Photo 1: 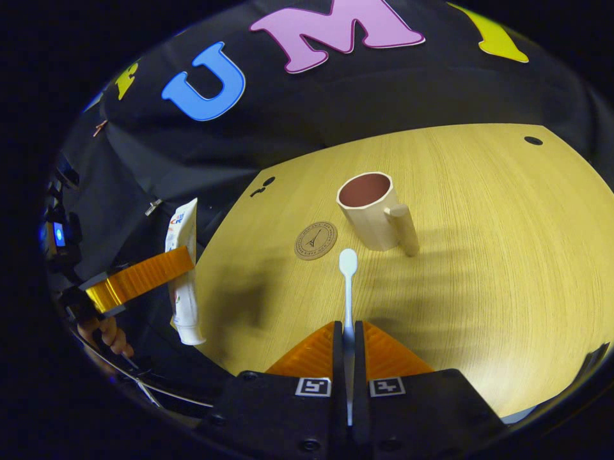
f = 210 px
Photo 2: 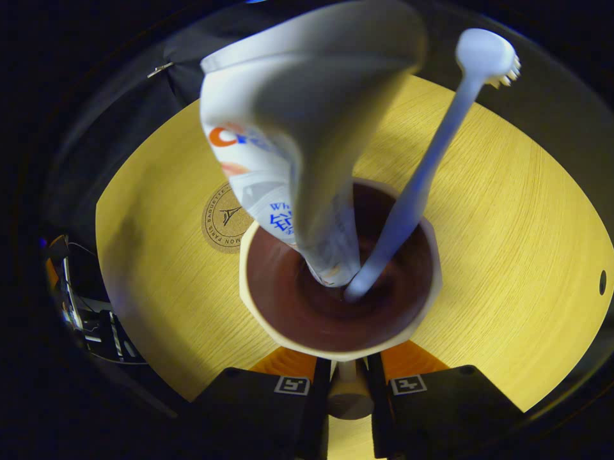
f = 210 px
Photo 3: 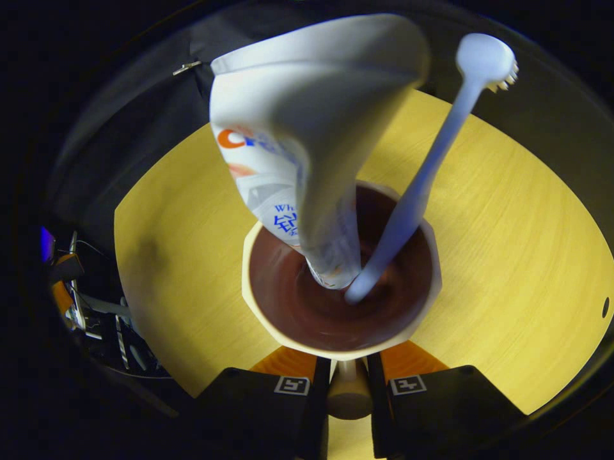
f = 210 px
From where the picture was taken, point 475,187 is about 18.4 cm away.
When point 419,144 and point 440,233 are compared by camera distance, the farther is point 419,144.
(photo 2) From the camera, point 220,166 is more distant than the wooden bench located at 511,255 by 11.5 cm.
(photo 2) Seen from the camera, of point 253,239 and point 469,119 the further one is point 469,119.
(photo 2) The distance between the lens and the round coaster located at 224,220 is 20.8 cm.
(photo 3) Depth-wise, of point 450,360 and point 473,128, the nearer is point 450,360.
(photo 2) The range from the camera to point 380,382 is 5.8 cm.
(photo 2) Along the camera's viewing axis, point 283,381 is 6.2 cm out.
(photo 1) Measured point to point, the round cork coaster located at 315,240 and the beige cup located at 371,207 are 17.0 cm apart.
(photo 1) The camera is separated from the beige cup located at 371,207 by 22.5 cm.
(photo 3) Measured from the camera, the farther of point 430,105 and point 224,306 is point 430,105.
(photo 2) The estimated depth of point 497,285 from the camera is 12.2 cm.
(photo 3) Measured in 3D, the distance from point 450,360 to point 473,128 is 38.7 cm.
